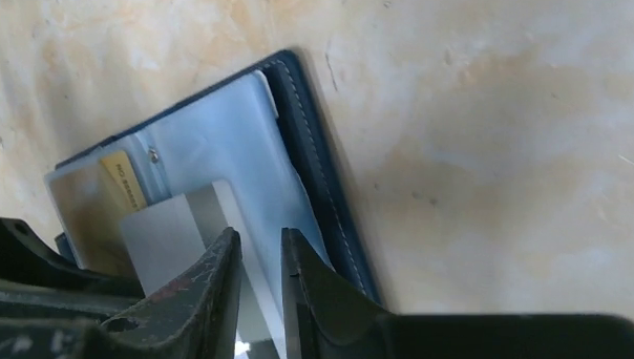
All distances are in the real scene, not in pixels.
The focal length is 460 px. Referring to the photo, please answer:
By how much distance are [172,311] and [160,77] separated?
126 millimetres

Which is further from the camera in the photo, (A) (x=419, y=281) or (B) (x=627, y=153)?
(A) (x=419, y=281)

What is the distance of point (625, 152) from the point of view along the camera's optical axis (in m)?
0.114

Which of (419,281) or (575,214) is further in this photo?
(419,281)

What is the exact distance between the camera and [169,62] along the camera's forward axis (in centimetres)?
17.5

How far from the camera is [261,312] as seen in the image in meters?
0.175

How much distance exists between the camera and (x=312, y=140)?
0.151m

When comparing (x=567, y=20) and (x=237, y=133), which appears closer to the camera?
(x=567, y=20)

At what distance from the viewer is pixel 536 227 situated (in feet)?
0.421

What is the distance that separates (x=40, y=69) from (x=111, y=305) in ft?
0.460

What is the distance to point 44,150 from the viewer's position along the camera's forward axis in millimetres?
235

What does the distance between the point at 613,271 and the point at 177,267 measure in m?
0.141

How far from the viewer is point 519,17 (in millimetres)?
116

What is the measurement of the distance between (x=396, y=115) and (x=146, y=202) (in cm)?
11.5

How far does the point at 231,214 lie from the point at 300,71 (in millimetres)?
60

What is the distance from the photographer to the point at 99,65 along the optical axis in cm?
19.5

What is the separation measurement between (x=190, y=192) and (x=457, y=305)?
101mm

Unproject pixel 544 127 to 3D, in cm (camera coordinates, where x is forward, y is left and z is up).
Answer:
(12.1, -5.7, 1.3)

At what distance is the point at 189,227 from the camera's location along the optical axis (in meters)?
0.172

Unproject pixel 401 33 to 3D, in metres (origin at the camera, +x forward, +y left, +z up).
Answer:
(0.130, -0.024, 0.042)

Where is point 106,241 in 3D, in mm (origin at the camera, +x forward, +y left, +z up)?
(210, 101, -30)

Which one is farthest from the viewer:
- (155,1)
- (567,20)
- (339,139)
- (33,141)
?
(33,141)

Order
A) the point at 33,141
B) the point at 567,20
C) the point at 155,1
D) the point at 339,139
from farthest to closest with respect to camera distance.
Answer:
the point at 33,141, the point at 155,1, the point at 339,139, the point at 567,20
